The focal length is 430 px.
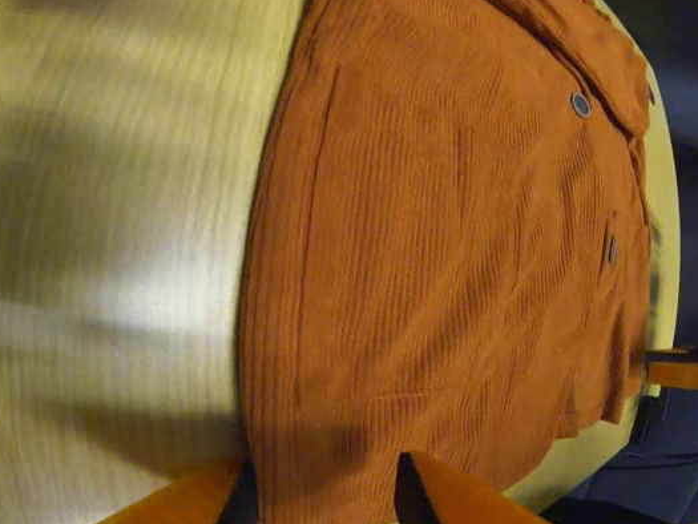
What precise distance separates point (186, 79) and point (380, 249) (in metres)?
0.097

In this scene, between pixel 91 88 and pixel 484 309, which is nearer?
pixel 91 88

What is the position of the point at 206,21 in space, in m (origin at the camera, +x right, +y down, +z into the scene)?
(-0.048, -0.096, 0.120)

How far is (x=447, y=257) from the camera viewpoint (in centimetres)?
17.6

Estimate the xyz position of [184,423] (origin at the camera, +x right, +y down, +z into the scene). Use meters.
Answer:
(-0.054, 0.059, 0.122)

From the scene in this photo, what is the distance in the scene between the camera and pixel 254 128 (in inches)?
5.25

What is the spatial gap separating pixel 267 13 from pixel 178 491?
0.188 metres

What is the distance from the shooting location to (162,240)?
118 millimetres

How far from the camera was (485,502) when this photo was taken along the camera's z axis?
0.319 feet

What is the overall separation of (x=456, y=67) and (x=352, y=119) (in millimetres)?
79

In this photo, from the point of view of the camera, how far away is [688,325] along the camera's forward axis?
78.6 cm

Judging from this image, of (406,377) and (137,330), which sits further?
(406,377)

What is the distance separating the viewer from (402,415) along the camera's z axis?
0.163m

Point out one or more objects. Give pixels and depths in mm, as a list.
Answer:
- orange ribbed shirt (448, 242): 177 mm

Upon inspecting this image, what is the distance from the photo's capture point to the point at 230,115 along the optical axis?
12.8 centimetres

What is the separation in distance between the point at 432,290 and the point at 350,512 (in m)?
0.115

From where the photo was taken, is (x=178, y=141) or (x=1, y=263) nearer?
(x=1, y=263)

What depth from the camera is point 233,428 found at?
0.132 metres
